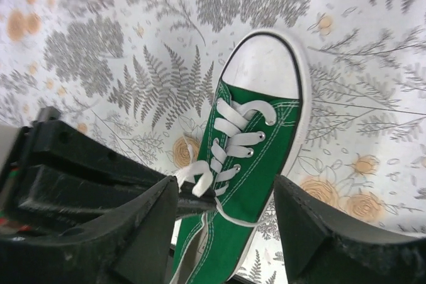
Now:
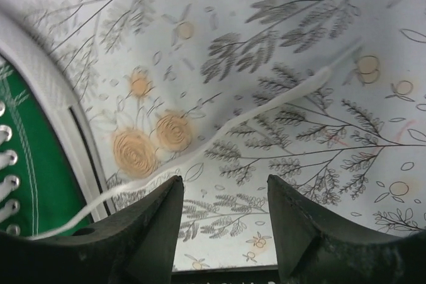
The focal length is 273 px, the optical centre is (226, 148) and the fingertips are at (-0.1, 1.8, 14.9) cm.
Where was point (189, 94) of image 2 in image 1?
[397, 196]
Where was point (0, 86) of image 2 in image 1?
[284, 110]
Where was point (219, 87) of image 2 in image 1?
[424, 206]
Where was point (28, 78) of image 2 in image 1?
[302, 115]
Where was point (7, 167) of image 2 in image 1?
[244, 158]
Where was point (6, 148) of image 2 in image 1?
[252, 146]
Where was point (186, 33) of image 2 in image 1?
out of view
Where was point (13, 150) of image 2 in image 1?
[253, 149]
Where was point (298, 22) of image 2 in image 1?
out of view
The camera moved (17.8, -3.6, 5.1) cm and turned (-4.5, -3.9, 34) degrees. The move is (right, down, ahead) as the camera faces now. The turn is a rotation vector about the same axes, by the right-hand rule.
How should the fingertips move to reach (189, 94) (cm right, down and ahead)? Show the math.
Same point in image 1: (397, 196)
Lens distortion: small
Without the rotation = (397, 196) rotated by (4.5, 3.9, -34) degrees = (415, 63)
Disparity in x = 415 - 189 = 226 px
Pixels from centre = 415 - 226 = 189 px
Depth = (focal length * move right - pixels from centre * move ahead) / disparity = (273 * 17.8 - 189 * 5.1) / 226 = (4859.4 - 963.9) / 226 = 3895.5 / 226 = 17.2 cm
Right of the camera = (x - centre x) * depth / focal length = (189 - 226) * 17.2 / 273 = -2.3 cm
Down from the camera = (y - centre y) * depth / focal length = (94 - 148) * 17.2 / 273 = -3.4 cm
From the fingertips = (right, down, depth) - fingertips = (-2.3, -3.4, 17.2) - (-0.1, 1.8, 14.9) = (-2.2, -5.2, 2.3) cm
Between the fingers? no
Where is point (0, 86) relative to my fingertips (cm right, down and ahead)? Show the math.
Same point in image 1: (284, 110)
Lens distortion: small
Without the rotation = (284, 110) rotated by (4.5, 3.9, -34) degrees = (265, 56)
Disparity in x = 265 - 0 = 265 px
Pixels from centre = 265 - 226 = 39 px
Depth = (focal length * move right - pixels from centre * move ahead) / disparity = (273 * 17.8 - 39 * 5.1) / 265 = (4859.4 - 198.9) / 265 = 4660.5 / 265 = 17.6 cm
Right of the camera ~ -14.8 cm
Down from the camera ~ -4.0 cm
From the fingertips = (right, down, depth) - fingertips = (-14.8, -4.0, 17.6) - (-0.1, 1.8, 14.9) = (-14.7, -5.8, 2.7) cm
Between the fingers? no
